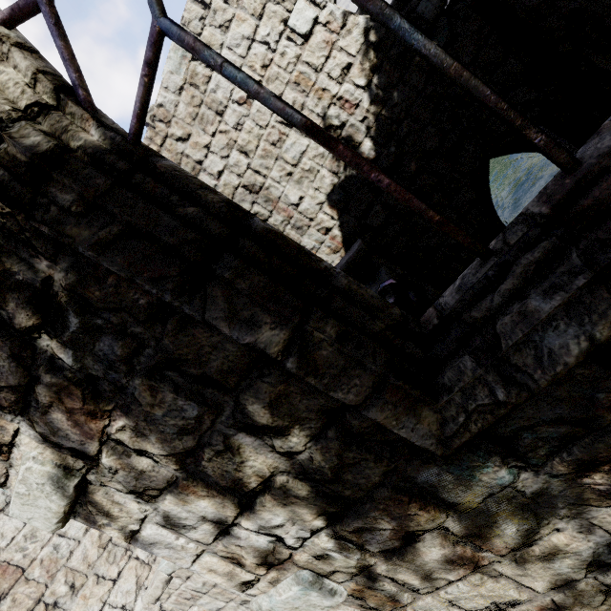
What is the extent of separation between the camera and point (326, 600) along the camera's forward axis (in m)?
1.90

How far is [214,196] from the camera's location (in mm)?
1147

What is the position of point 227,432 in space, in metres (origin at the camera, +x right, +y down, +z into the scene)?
(-0.36, 0.59, 1.42)

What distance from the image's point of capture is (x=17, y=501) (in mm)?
1762

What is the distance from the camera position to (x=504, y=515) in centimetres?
145

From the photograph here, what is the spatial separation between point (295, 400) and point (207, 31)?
667 centimetres

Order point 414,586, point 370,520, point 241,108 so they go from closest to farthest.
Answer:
point 370,520 → point 414,586 → point 241,108

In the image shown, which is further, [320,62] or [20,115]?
[320,62]

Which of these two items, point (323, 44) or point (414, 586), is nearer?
point (414, 586)

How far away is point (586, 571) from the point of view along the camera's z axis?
1567mm

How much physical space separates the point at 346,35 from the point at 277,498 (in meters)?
6.54

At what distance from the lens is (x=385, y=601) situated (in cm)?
193

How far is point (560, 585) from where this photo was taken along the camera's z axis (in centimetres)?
165

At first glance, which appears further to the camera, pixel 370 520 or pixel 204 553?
pixel 204 553

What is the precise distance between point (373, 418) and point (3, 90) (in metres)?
1.69

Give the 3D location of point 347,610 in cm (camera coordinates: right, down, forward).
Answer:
(28, 203, 203)

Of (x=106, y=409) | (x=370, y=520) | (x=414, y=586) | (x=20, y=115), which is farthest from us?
(x=414, y=586)

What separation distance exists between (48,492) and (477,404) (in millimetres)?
2229

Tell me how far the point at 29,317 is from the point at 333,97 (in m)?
5.87

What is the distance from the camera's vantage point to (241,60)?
17.6ft

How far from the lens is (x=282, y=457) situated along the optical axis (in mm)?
1452

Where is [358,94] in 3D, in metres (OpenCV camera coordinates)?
(0.93, -3.73, 5.39)

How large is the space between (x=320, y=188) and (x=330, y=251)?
4.30ft
